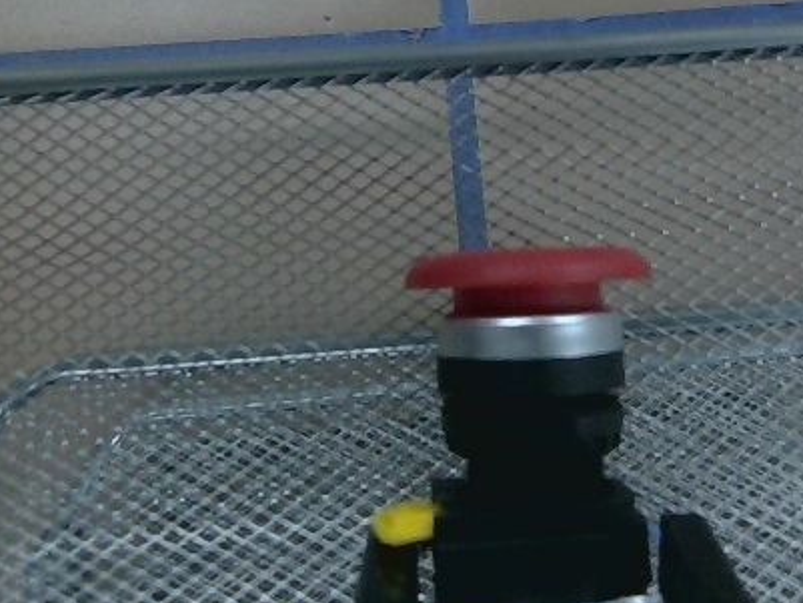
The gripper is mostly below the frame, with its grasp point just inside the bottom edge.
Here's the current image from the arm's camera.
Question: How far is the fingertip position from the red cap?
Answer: 5.2 centimetres

